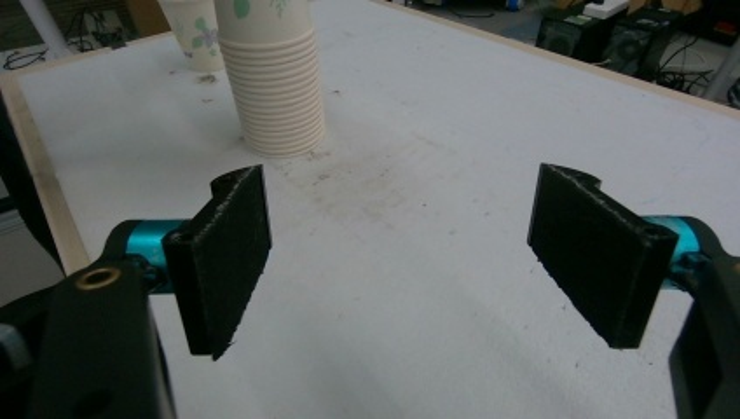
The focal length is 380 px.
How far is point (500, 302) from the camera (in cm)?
21.7
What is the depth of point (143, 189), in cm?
29.5
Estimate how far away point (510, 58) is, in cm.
46.3
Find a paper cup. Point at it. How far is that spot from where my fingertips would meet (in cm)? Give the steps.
Where the fingertips would meet: pixel (399, 231), depth ≈ 11.2 cm
Paper cup: pixel (255, 21), depth ≈ 25.2 cm
Ahead = object depth − fingertip depth = 25.2 − 11.2 = 14.0 cm
Right of the fingertips ≈ -8.5 cm
Down from the fingertips ≈ -13.1 cm
Total distance = √(ahead² + right² + down²) = √(14.0² + (-8.5)² + (-13.1)²) = 21.0 cm
